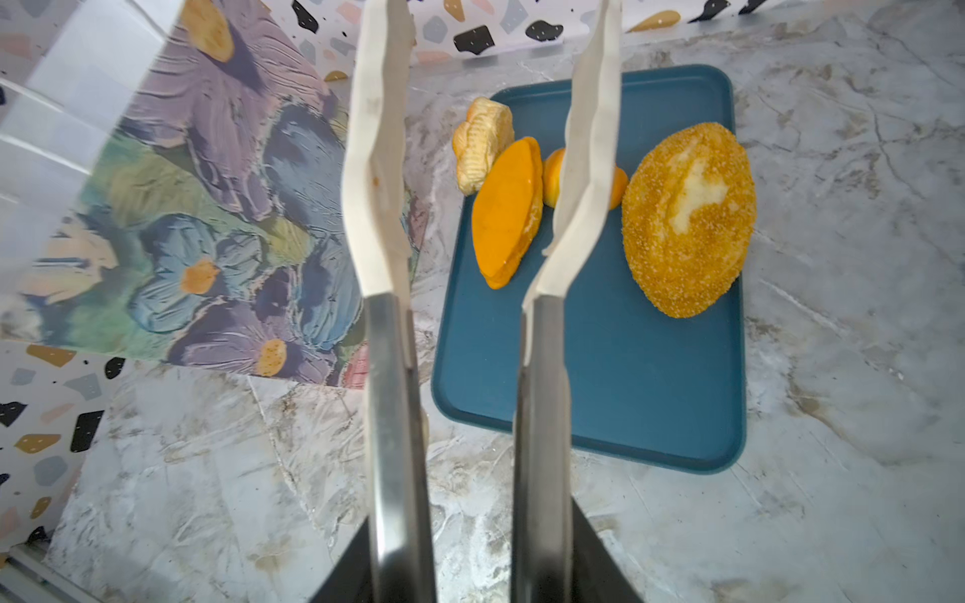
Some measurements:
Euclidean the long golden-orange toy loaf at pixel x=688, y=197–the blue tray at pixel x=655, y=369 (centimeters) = 13.6
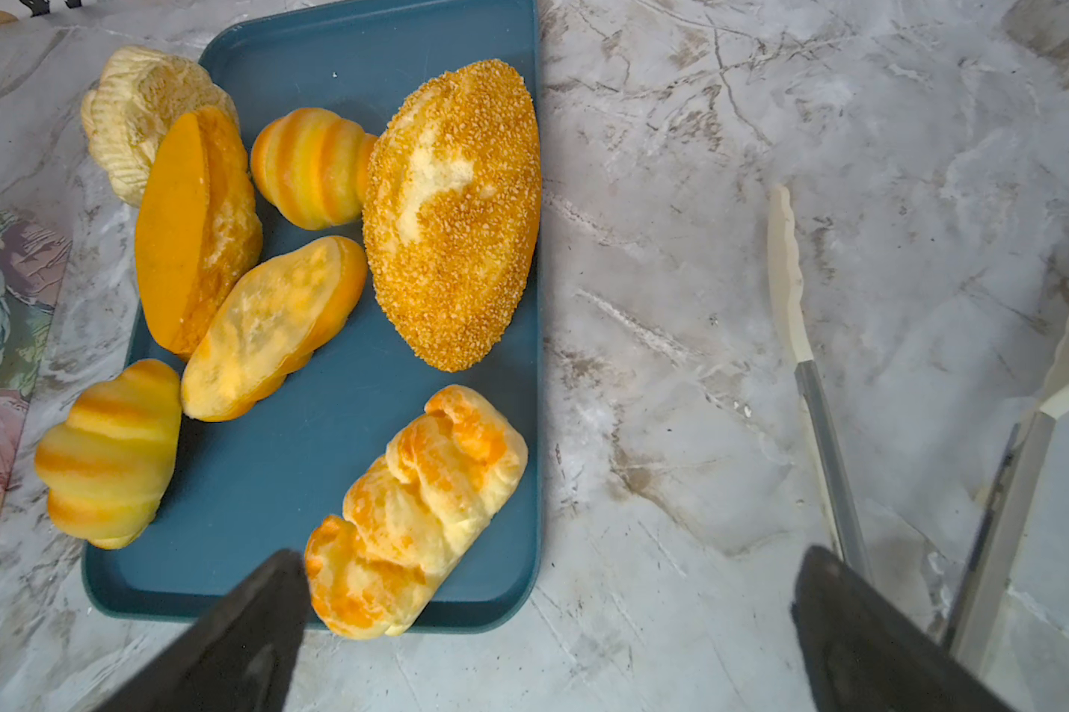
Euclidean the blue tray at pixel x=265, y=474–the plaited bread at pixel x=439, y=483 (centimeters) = 13.5
